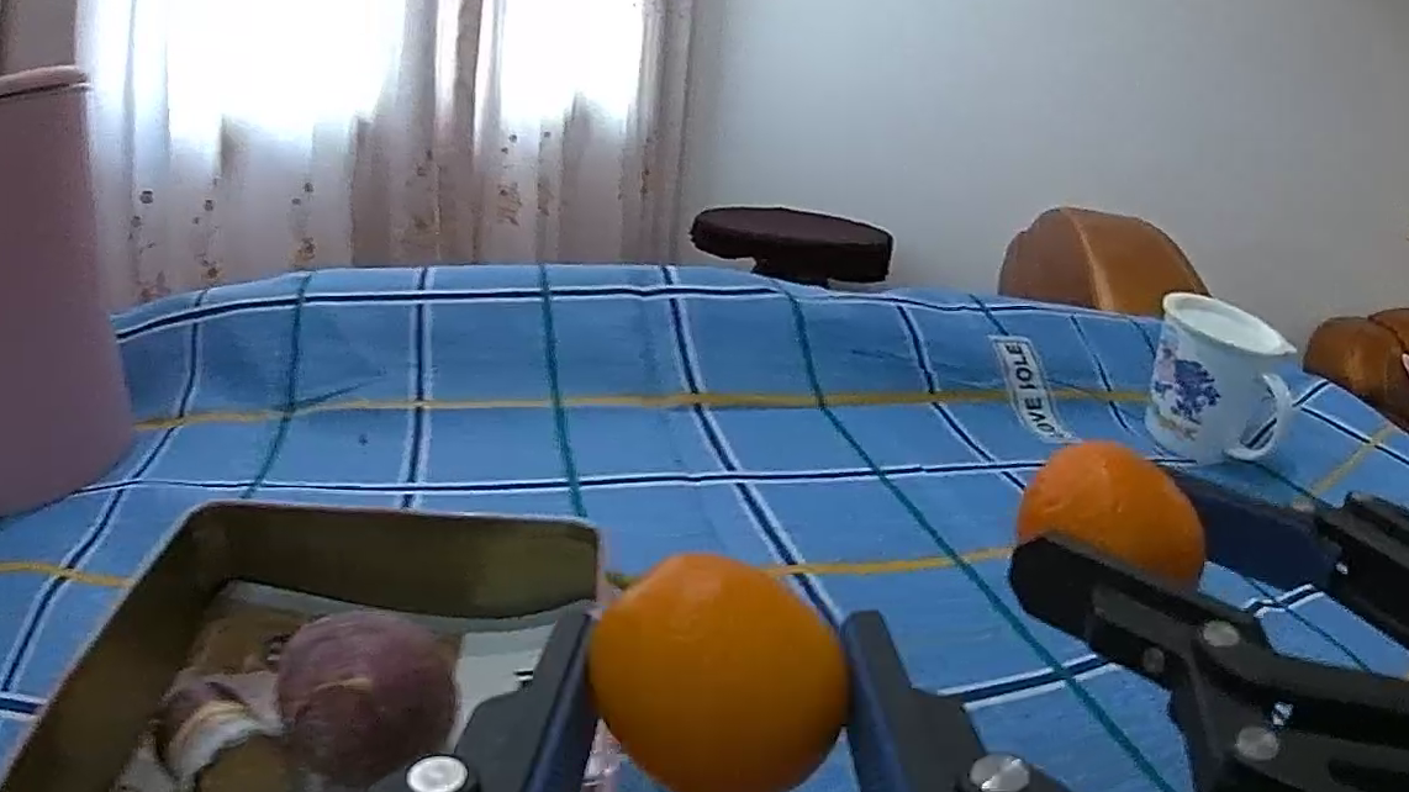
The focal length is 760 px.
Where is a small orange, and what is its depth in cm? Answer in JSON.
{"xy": [716, 676], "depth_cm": 9.7}
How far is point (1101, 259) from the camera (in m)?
1.331
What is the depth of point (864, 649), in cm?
10.6
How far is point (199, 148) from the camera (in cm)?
85.9
